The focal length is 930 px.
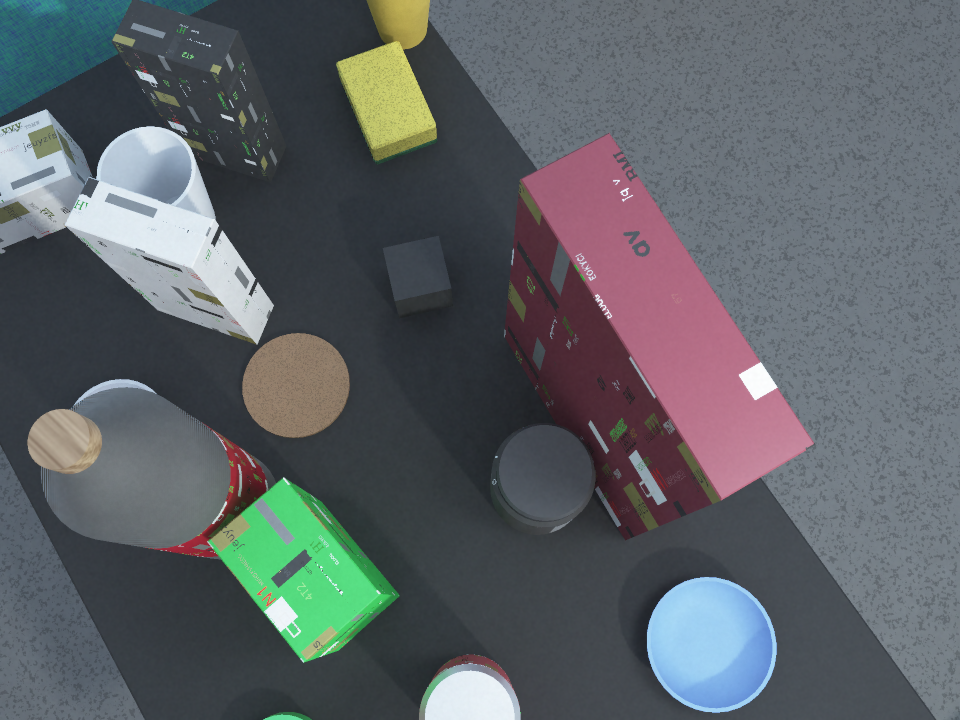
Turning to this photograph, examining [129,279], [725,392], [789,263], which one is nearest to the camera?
[725,392]

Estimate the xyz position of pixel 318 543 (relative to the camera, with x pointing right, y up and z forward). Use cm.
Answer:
(-10.3, -11.8, 59.7)

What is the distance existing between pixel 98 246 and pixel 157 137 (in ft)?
0.46

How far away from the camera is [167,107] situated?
744mm

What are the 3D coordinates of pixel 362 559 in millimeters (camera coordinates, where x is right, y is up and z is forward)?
(-85, -145, 676)

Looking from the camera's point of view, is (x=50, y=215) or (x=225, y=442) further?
(x=50, y=215)

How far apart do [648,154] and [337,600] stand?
129.3 cm

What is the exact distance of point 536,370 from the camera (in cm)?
73.3

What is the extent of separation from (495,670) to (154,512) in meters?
0.25

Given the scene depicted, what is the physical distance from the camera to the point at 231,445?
648 millimetres

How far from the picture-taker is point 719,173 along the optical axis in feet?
5.55

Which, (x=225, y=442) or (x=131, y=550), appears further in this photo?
(x=131, y=550)

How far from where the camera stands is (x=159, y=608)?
0.74 m

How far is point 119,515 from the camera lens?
1.655ft

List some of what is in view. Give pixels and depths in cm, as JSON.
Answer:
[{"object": "box", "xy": [636, 346], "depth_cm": 47.4}]

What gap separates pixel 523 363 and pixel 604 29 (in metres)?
1.19

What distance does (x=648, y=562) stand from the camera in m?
0.75

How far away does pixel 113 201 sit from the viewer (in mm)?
620
